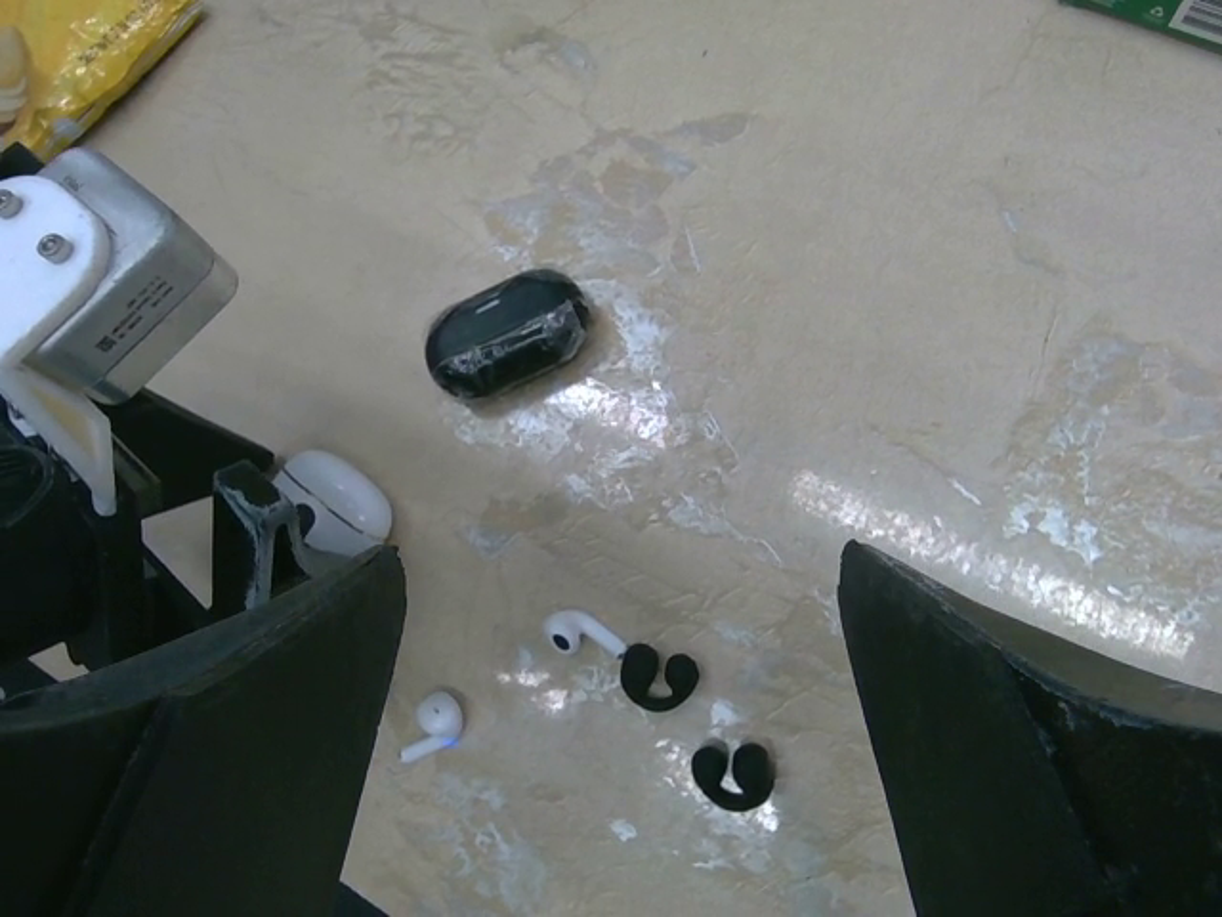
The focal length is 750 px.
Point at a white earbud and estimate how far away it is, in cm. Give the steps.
Location: (440, 715)
Edges: (427, 754), (449, 693)
Span in pixels = sqrt((449 - 427)^2 + (754 - 693)^2) = 65 px
Physical span ≈ 2.5 cm
Distance from the camera = focal length * physical span / span in pixels = 750 * 2.5 / 65 = 28.8 cm
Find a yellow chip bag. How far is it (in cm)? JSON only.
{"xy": [73, 56], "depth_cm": 37.3}
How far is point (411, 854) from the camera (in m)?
0.278
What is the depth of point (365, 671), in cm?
12.6
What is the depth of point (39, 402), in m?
0.152
